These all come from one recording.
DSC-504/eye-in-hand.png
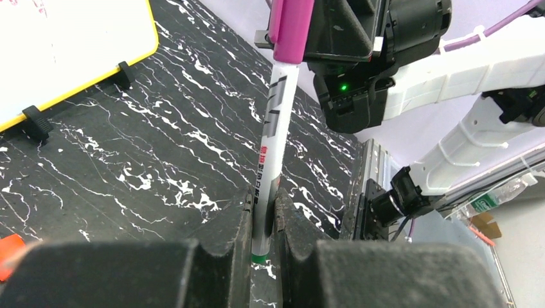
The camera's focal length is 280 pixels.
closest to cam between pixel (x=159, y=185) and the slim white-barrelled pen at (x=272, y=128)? The slim white-barrelled pen at (x=272, y=128).
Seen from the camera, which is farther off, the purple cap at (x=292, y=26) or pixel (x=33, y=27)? Pixel (x=33, y=27).
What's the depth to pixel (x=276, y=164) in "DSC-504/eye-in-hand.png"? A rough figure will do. 11 cm.
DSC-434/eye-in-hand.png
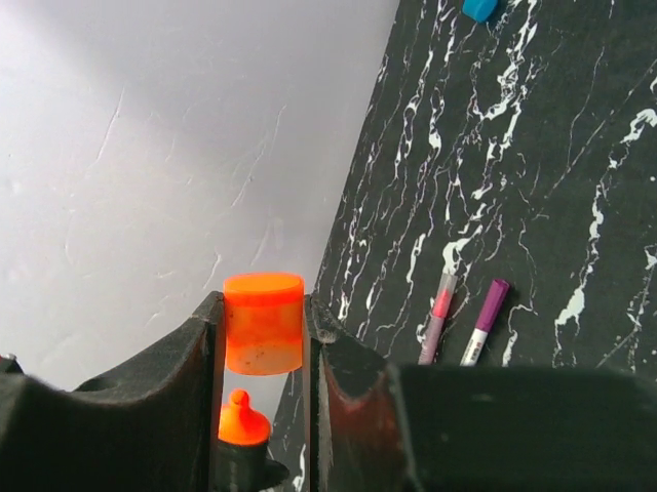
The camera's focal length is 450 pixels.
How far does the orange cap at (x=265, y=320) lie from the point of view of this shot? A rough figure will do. 13 cm.
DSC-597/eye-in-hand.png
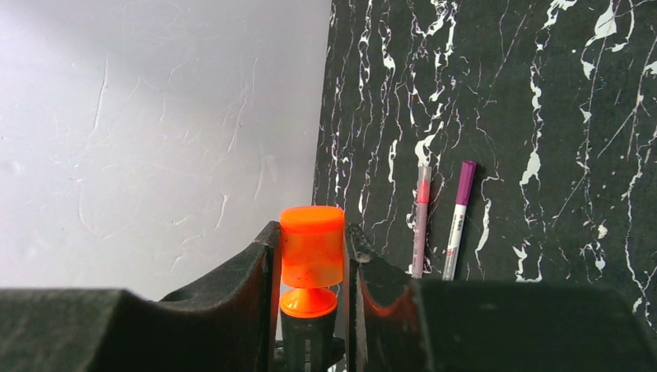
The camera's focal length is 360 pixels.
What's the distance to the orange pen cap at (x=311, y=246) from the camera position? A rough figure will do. 14 cm.
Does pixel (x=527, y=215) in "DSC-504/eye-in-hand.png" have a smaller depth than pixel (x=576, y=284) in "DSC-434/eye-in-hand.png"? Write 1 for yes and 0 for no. 0
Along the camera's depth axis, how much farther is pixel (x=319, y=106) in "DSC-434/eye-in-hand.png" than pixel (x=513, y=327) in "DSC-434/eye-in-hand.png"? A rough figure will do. 31 cm.
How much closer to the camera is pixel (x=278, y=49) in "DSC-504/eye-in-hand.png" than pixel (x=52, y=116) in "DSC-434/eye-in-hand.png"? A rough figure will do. 41 cm.
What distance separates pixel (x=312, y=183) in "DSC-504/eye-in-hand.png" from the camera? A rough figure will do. 56 cm.
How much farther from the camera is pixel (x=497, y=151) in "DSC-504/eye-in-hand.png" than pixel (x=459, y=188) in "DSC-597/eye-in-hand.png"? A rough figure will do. 39 cm.
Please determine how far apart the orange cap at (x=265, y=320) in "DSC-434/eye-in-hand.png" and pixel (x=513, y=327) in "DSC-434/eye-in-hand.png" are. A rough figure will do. 26 cm.
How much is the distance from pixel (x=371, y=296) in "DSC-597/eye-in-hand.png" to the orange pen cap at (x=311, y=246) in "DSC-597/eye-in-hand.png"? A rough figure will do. 7 cm.
